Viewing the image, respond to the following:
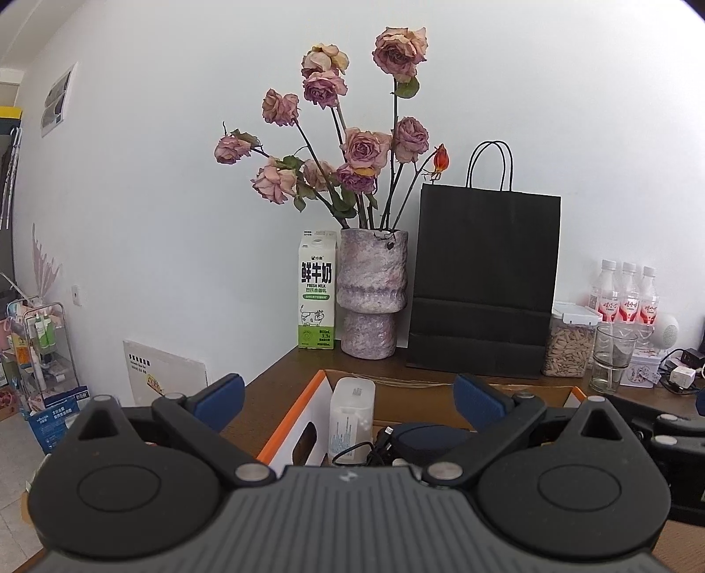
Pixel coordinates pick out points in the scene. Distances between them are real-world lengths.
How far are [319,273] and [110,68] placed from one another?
1280 mm

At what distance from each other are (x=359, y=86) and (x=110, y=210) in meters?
0.93

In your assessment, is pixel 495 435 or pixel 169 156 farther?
pixel 169 156

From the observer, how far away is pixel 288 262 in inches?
29.76

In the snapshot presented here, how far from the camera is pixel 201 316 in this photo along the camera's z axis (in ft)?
2.84

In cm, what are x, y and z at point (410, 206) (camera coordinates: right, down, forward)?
(12.4, -18.1, 65.1)

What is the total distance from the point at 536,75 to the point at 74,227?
1665 millimetres

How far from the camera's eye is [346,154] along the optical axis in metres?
0.46

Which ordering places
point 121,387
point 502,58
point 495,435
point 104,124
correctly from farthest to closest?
point 121,387, point 104,124, point 502,58, point 495,435

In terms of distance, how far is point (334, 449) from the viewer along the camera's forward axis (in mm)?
306

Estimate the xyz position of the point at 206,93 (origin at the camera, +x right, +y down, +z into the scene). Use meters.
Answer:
(-0.400, -0.562, 0.731)

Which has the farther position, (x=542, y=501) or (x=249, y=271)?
(x=249, y=271)

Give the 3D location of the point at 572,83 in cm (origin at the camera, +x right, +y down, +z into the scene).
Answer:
(49.2, -46.7, 49.0)

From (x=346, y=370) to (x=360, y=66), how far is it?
0.65 m

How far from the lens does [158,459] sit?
0.06 meters

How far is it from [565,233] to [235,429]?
2.262 feet

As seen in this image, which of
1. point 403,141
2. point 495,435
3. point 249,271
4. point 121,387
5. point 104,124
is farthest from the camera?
point 121,387

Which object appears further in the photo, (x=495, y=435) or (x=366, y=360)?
(x=366, y=360)

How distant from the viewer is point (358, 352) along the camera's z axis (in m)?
0.63

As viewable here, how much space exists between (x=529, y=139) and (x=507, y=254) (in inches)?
10.73

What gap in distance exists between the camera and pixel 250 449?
1.113 ft

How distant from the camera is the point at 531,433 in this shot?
80 mm

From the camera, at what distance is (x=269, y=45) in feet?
2.15
